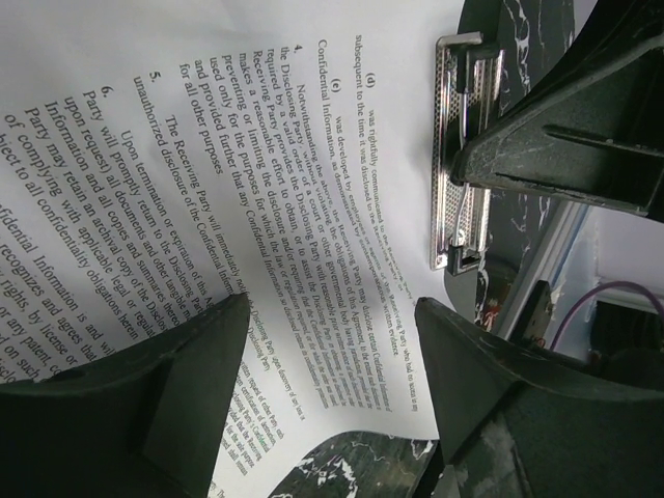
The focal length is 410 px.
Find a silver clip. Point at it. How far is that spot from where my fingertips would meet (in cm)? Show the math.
Where the fingertips would meet: pixel (328, 305), depth ≈ 14.9 cm
Silver clip: pixel (469, 64), depth ≈ 14.5 cm
Forward = object depth - fingertip depth = 14.5 - 14.9 = -0.4 cm
Right of the fingertips ≈ 5.1 cm
Down from the fingertips ≈ -8.7 cm
Total distance = √(forward² + right² + down²) = √((-0.4)² + 5.1² + (-8.7)²) = 10.1 cm
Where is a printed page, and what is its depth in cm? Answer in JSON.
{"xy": [201, 150], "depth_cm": 12.9}
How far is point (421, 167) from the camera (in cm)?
16.4
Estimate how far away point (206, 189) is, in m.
0.13
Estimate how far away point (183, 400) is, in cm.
9.5
